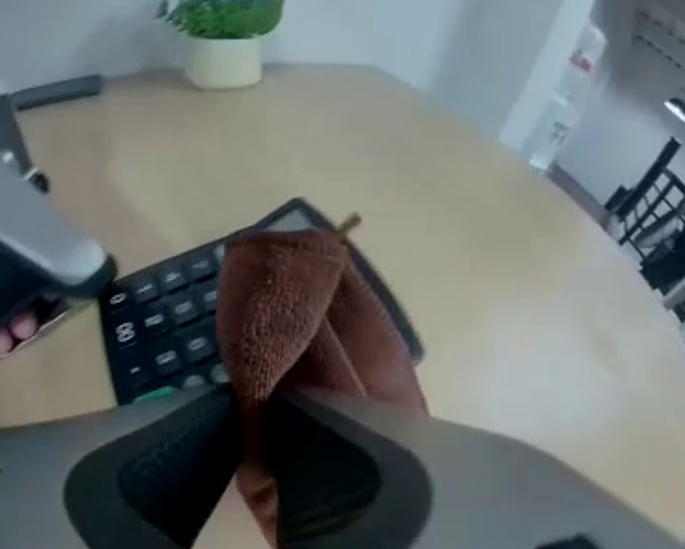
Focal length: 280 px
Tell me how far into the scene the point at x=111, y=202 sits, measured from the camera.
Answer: Roughly 171 millimetres from the viewpoint.
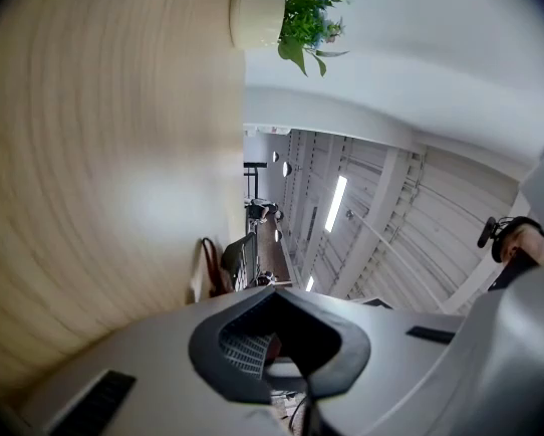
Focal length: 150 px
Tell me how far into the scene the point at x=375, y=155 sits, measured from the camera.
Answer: Roughly 2317 millimetres from the viewpoint.
